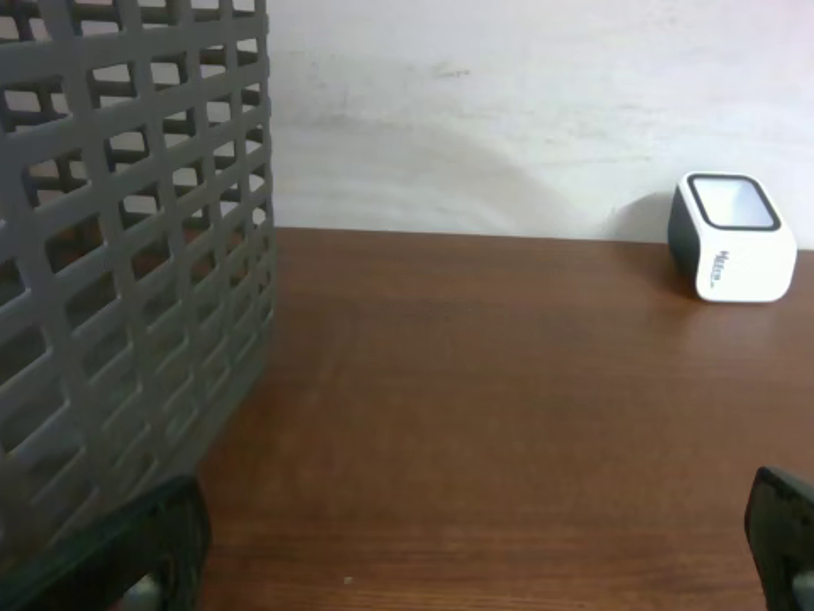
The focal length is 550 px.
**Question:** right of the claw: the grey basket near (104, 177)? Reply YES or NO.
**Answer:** NO

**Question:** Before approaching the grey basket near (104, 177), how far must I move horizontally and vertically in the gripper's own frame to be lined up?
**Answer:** 13.4 cm left, 2.8 cm up

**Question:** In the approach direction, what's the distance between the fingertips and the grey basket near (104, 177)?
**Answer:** 12.3 cm

